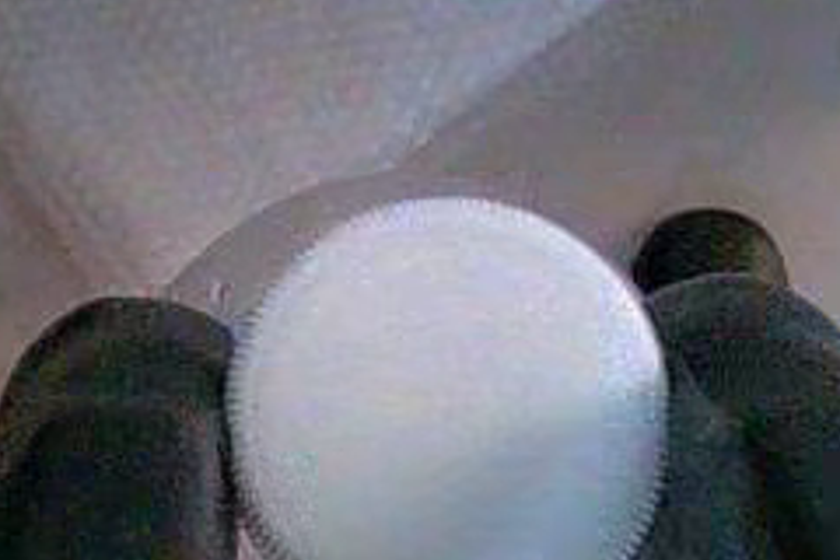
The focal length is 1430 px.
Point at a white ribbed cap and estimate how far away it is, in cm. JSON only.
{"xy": [446, 372], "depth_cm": 8.7}
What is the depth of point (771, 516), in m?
0.072
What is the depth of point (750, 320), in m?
0.088
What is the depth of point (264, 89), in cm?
62.4
